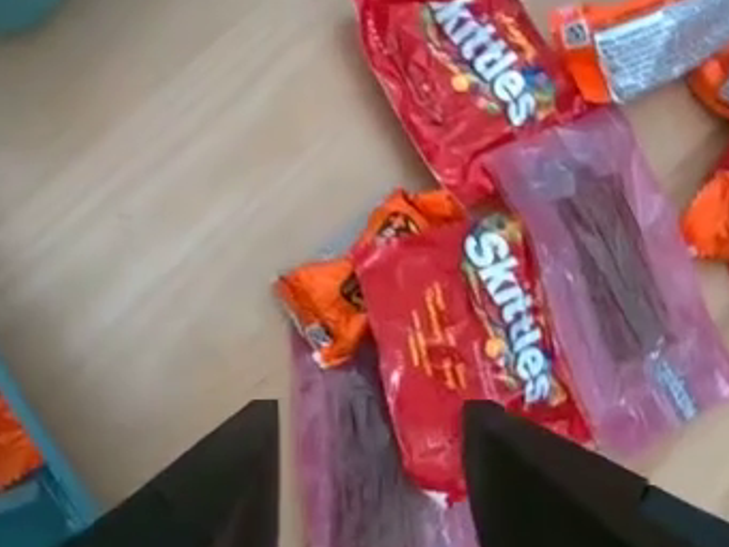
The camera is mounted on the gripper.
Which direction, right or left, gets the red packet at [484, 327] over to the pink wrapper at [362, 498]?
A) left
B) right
A

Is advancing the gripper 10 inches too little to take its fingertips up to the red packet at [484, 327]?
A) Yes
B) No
B

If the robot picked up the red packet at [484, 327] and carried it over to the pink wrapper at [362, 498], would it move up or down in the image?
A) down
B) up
A

